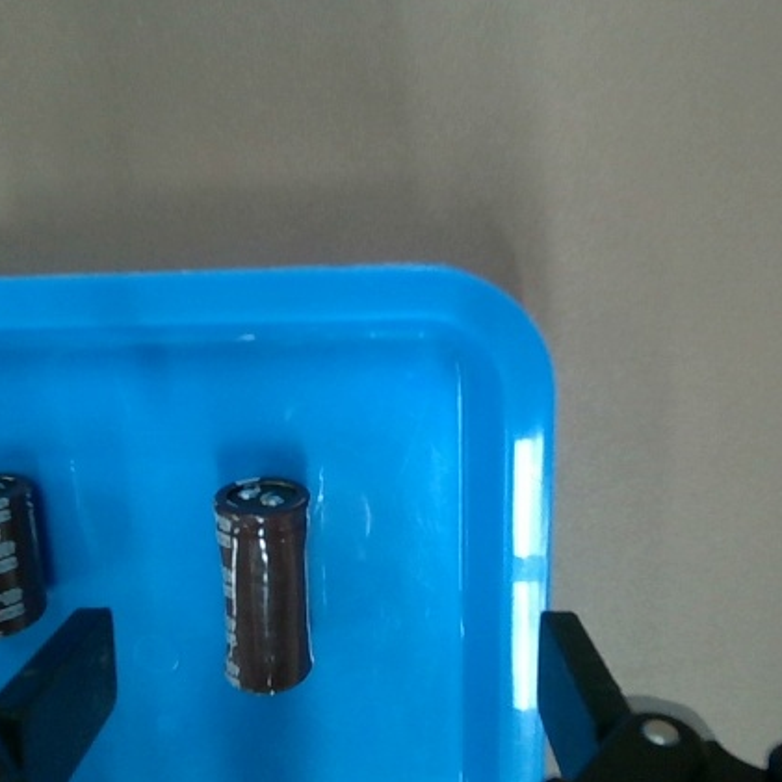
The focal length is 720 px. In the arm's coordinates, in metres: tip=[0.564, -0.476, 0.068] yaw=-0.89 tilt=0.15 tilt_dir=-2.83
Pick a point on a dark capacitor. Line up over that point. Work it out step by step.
Dark capacitor: pixel (264, 584)
Going straight down, the gripper lands at: (352, 515)
Gap right in the image ≈ -0.023 m
Gap up in the image ≈ -0.007 m
Image right, in the arm's axes = (cos(yaw), sin(yaw)) = (cos(-0.89), sin(-0.89)) = (0.629, -0.777)
Image up, in the arm's axes = (-sin(yaw), cos(yaw)) = (0.777, 0.629)
Move = gap right × image right + gap up × image up = -0.023 × (0.629, -0.777) + (-0.007) × (0.777, 0.629) = (-0.020, 0.013) m
New position = tip + move = (0.564, -0.476) + (-0.020, 0.013) = (0.544, -0.463) m
Distance to move = √((-0.020)² + 0.013²) = 0.024 m
Lined up to begin with (within 0.02 m)? 0.024 ≥ 0.02, so no
